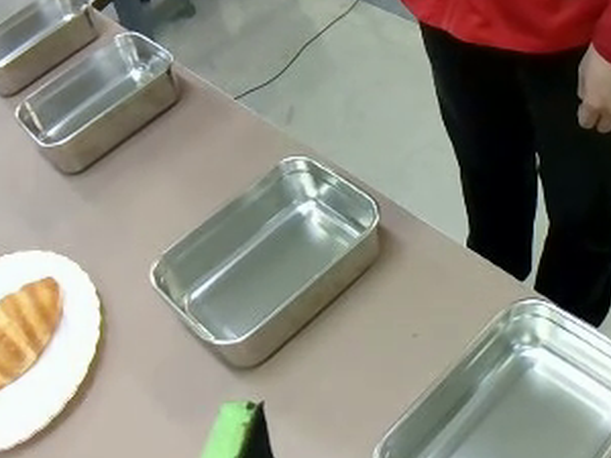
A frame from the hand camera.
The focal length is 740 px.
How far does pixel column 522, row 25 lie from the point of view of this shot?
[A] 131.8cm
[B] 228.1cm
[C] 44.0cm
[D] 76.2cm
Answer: [D] 76.2cm
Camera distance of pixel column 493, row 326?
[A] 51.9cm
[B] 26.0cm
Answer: [A] 51.9cm
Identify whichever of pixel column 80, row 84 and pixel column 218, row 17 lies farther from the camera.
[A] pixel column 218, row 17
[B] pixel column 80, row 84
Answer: [A] pixel column 218, row 17
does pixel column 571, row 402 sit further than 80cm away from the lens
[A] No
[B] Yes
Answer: [A] No
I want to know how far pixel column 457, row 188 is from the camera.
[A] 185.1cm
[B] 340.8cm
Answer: [A] 185.1cm
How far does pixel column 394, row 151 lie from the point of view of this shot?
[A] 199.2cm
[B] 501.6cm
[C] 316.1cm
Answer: [A] 199.2cm
